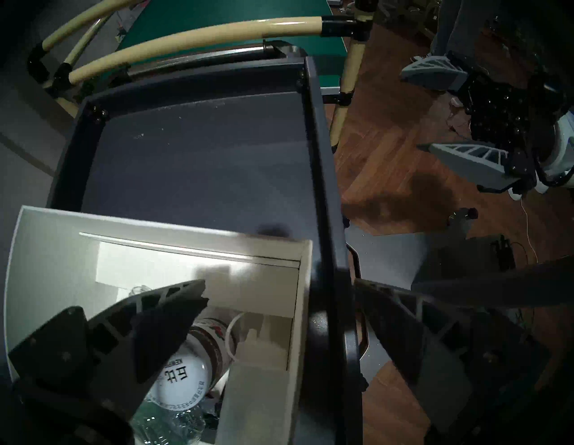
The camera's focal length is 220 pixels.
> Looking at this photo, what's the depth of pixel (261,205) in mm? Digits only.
262
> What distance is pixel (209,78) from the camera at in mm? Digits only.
278
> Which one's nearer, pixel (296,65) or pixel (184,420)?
pixel (184,420)
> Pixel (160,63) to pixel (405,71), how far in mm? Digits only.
351
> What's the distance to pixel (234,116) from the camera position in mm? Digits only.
308
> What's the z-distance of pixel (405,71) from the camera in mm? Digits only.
179
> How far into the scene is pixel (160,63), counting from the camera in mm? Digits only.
301
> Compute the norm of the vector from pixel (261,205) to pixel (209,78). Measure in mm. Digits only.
194
